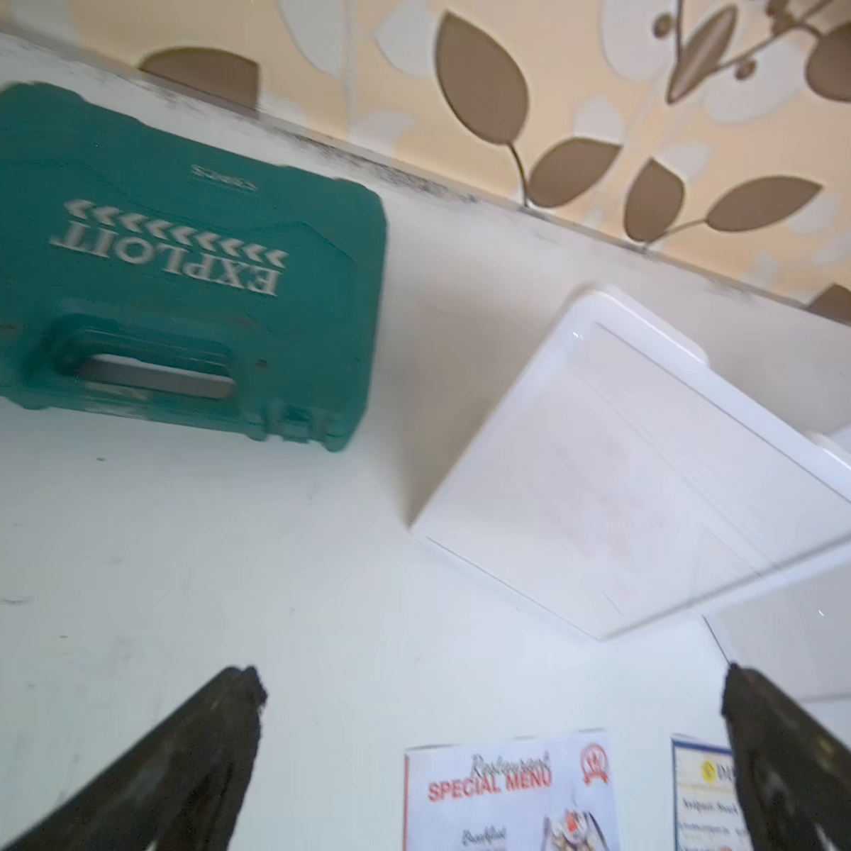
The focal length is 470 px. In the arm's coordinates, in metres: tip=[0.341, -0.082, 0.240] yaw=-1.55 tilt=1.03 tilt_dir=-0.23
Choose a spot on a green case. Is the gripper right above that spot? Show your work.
Green case: pixel (122, 270)
Where the gripper would land: (345, 701)
Offset right in the picture ~ -0.165 m
Offset up in the picture ~ 0.205 m
Picture right, in the arm's axes = (cos(yaw), sin(yaw)) = (cos(-1.55), sin(-1.55)) = (0.021, -1.000)
Picture up, in the arm's axes = (-sin(yaw), cos(yaw)) = (1.000, 0.021)
Move = offset right * picture right + offset up * picture up = -0.165 * (0.021, -1.000) + 0.205 * (1.000, 0.021) = (0.202, 0.169) m
Target = tip + move = (0.341, -0.082) + (0.202, 0.169) = (0.543, 0.087) m
Distance to move = sqrt(0.202**2 + 0.169**2) = 0.263 m
Lined up (within 0.02 m)? 0.263 >= 0.02, so no
